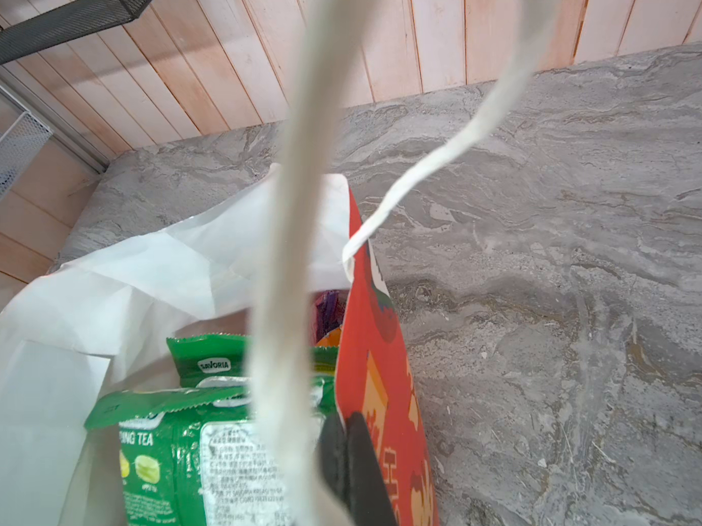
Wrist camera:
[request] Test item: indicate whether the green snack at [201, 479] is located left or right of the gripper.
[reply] left
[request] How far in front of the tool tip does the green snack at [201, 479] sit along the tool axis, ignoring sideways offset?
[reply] approximately 0.030 meters
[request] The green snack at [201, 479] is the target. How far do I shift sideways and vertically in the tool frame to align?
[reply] left by 0.062 meters, down by 0.073 meters
